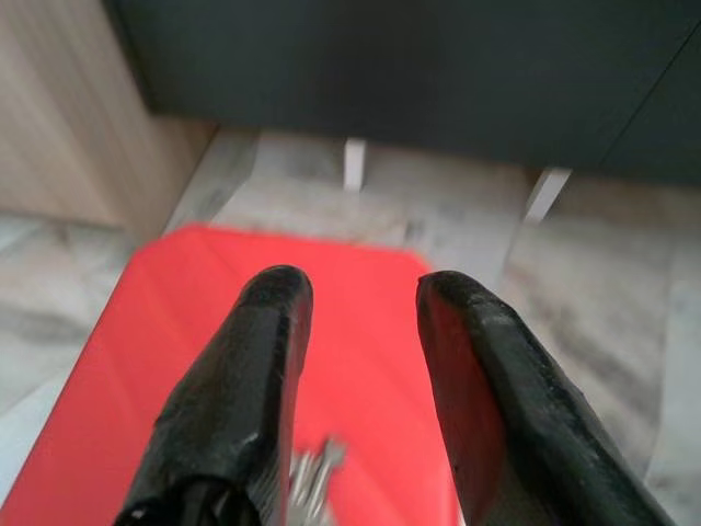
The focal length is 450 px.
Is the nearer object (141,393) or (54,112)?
(141,393)

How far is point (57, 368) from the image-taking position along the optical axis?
0.740 meters

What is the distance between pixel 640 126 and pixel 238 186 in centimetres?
74.8

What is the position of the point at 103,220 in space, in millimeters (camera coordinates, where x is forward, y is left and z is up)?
(788, 439, 69)

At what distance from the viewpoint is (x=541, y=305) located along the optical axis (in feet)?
2.749

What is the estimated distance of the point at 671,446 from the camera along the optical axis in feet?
2.312

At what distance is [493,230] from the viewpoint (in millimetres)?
931

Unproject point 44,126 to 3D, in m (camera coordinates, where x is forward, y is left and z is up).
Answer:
(0.608, 0.421, 0.183)

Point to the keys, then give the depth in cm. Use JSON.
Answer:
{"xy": [312, 482], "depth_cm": 23.8}

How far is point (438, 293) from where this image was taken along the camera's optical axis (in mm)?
86

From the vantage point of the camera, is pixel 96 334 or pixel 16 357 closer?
pixel 96 334

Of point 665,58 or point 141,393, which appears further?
point 665,58

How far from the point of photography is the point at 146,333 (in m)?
0.298

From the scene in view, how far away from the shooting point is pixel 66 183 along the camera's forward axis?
0.712 metres

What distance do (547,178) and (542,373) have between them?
89.6 centimetres

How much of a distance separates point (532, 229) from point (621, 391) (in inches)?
13.87

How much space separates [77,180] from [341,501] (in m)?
0.677

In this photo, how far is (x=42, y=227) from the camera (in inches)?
35.33
